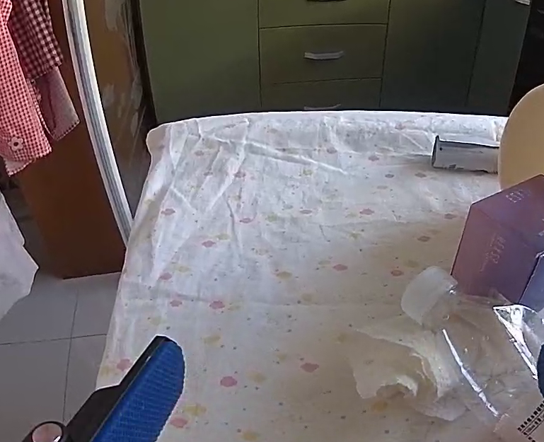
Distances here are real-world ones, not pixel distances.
Judging from the image, how far is pixel [223, 16] from pixel [539, 411]? Answer: ~143.4 cm
Taking depth into account, what's the distance between pixel [279, 240] and pixel [502, 57]? Answer: ~143.3 cm
How far does pixel [311, 265] lie from the point of view of this shot? Answer: ~30.8 cm
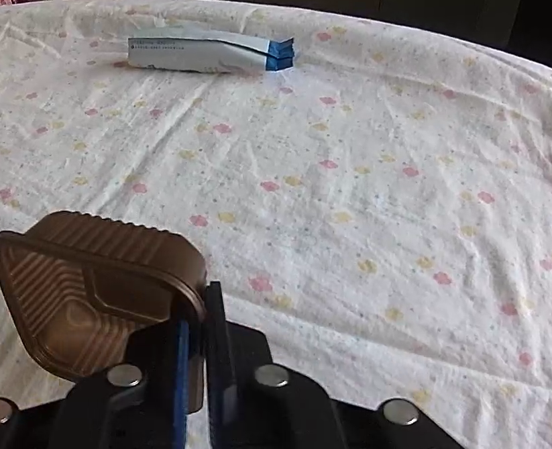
Judging from the image, how far is pixel [373, 32] from pixel [335, 422]? Answer: ~28.2 cm
Taking depth into account, what's the distance between pixel [87, 154] and pixel [90, 145]? Answer: ~0.8 cm
How far does pixel [299, 196] lie from the point of view of this shot? Answer: ~21.8 cm
